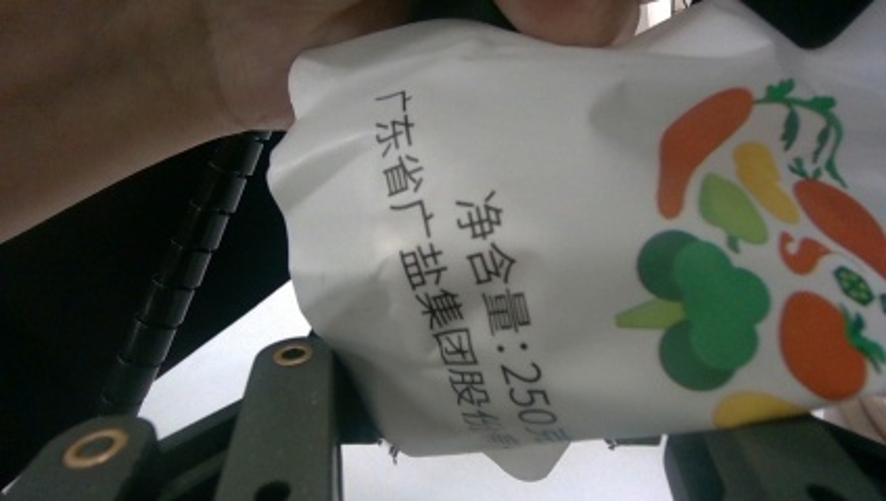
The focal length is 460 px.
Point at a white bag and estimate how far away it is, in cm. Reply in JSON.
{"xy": [502, 209], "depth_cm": 6.6}
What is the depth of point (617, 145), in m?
0.065
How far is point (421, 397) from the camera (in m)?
0.074
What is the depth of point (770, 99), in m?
0.066
